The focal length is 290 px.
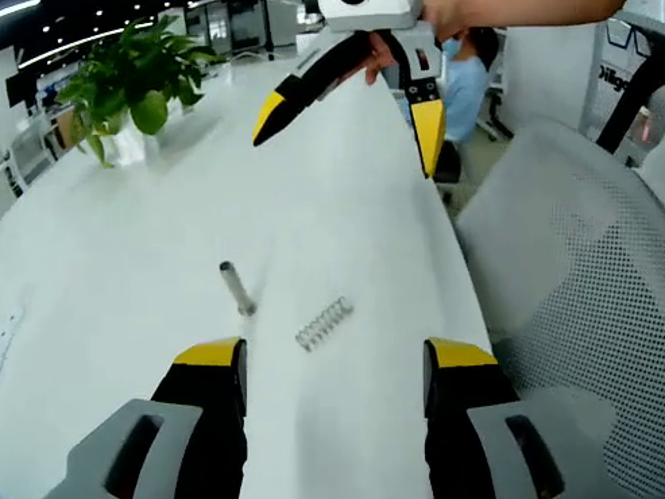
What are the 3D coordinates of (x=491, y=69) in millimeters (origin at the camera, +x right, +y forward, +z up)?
(578, 752, 624)

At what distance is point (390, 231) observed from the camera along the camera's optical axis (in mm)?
305

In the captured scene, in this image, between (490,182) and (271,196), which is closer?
(490,182)

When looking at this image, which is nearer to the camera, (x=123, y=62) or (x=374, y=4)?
(x=374, y=4)

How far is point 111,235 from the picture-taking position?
322mm

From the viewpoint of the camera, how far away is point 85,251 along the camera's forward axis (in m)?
0.300

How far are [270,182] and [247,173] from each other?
5.2 centimetres

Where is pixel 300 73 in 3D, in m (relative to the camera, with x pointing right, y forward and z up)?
(-0.027, 0.206, 0.147)

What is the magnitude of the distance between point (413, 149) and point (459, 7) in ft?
0.887

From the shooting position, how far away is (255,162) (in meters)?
0.433

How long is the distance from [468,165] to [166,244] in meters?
1.200

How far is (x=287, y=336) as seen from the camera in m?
0.223

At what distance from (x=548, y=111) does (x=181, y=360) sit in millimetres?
2505

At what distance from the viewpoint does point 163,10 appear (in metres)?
3.248

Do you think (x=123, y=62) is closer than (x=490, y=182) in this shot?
No

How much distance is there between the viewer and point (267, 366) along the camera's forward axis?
0.204 m

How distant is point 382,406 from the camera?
179 mm

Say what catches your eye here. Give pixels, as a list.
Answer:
- grey mesh chair (587, 282)
